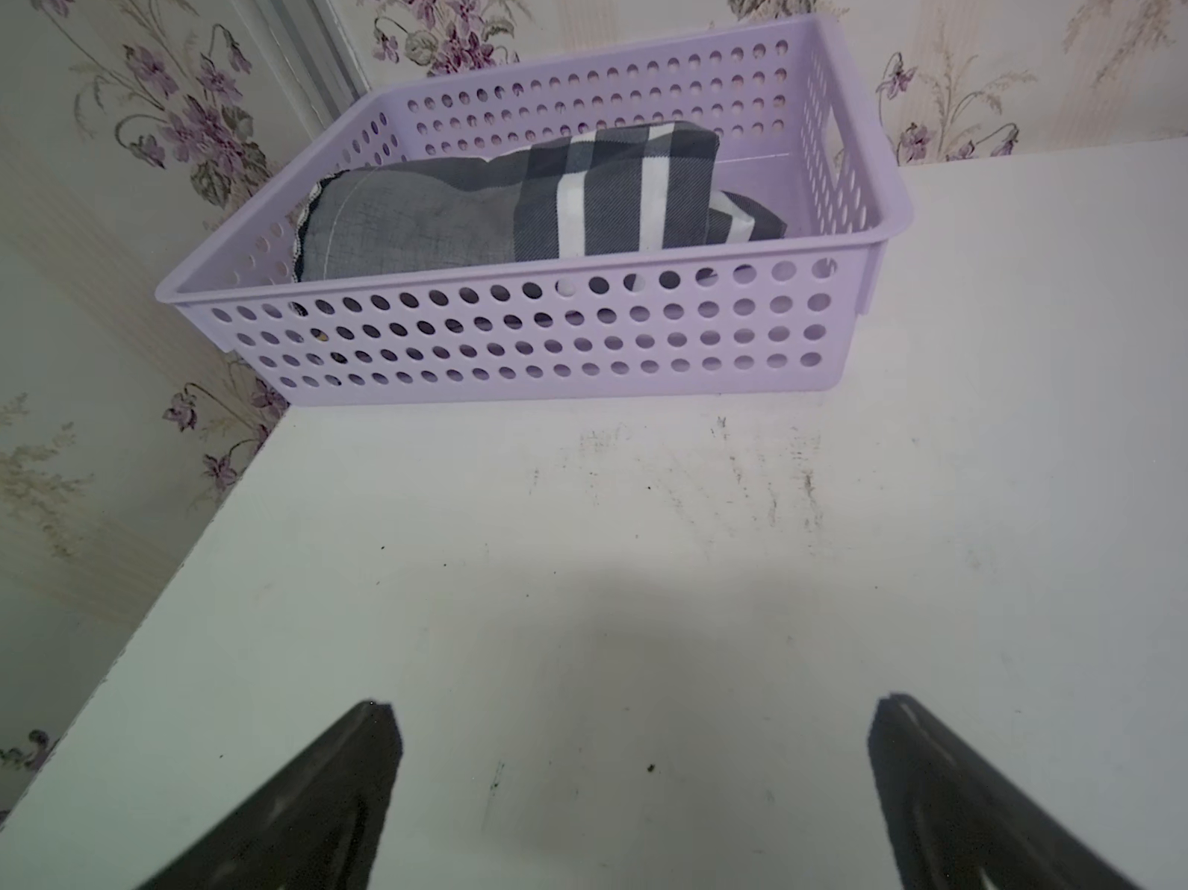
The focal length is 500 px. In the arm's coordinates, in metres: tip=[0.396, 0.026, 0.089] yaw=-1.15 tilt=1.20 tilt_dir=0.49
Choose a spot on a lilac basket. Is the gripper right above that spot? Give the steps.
Lilac basket: pixel (532, 344)
Spot straight below the gripper: (682, 793)
Offset right in the picture ≈ -0.057 m
Offset up in the picture ≈ 0.161 m
Picture right, in the arm's axes = (cos(yaw), sin(yaw)) = (cos(-1.15), sin(-1.15)) = (0.408, -0.913)
Picture up, in the arm's axes = (-sin(yaw), cos(yaw)) = (0.913, 0.408)
Move = offset right * picture right + offset up * picture up = -0.057 * (0.408, -0.913) + 0.161 * (0.913, 0.408) = (0.124, 0.118) m
Target = tip + move = (0.396, 0.026) + (0.124, 0.118) = (0.520, 0.144) m
Length of the move = sqrt(0.124^2 + 0.118^2) = 0.171 m
Lined up (within 0.02 m)? 0.171 >= 0.02, so no
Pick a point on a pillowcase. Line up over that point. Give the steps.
Pillowcase: pixel (517, 204)
Spot straight below the gripper: (682, 793)
Offset right in the picture ≈ -0.067 m
Offset up in the picture ≈ 0.236 m
Picture right, in the arm's axes = (cos(yaw), sin(yaw)) = (cos(-1.15), sin(-1.15)) = (0.408, -0.913)
Picture up, in the arm's axes = (-sin(yaw), cos(yaw)) = (0.913, 0.408)
Move = offset right * picture right + offset up * picture up = -0.067 * (0.408, -0.913) + 0.236 * (0.913, 0.408) = (0.188, 0.157) m
Target = tip + move = (0.396, 0.026) + (0.188, 0.157) = (0.584, 0.183) m
Length of the move = sqrt(0.188^2 + 0.157^2) = 0.245 m
Already lined up (within 0.02 m)? 0.245 >= 0.02, so no
